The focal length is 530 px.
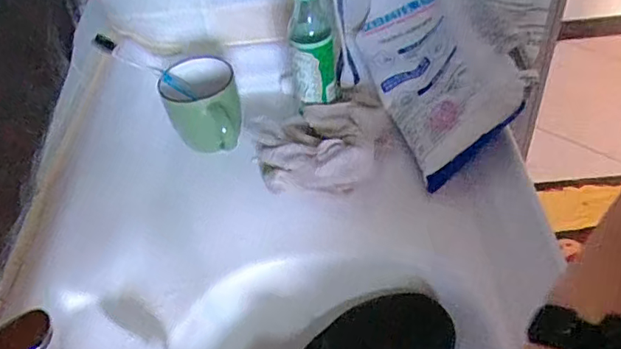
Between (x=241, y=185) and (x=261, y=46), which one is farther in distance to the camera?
(x=261, y=46)

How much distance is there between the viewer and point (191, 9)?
2.211 feet

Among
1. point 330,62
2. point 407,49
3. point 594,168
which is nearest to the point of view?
point 330,62

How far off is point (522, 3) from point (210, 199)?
39.6cm

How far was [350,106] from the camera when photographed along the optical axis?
1.922 feet

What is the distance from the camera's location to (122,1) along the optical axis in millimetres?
662

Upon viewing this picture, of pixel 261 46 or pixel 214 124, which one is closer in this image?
pixel 214 124

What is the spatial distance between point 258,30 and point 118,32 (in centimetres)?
18.2

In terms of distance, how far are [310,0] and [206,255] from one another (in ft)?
0.919

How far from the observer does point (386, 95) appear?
0.628 meters

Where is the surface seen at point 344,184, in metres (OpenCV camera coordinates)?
(0.035, 0.010, 0.546)

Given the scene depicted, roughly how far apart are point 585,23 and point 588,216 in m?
0.895

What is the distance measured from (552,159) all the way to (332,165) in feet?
3.956

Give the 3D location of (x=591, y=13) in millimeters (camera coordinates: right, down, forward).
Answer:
(1029, -591, 1931)

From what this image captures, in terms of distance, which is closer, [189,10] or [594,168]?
[189,10]

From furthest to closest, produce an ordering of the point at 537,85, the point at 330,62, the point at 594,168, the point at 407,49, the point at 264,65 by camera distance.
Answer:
the point at 594,168
the point at 264,65
the point at 407,49
the point at 330,62
the point at 537,85

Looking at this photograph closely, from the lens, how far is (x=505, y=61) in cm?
52.3

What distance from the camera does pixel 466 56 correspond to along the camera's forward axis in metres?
0.549

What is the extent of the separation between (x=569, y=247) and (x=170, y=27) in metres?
1.149

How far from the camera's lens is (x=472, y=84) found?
0.535 m

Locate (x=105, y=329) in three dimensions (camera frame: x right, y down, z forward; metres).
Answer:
(-0.179, 0.135, 0.459)

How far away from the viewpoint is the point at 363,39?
2.140ft

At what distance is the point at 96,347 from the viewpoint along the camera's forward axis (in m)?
0.450
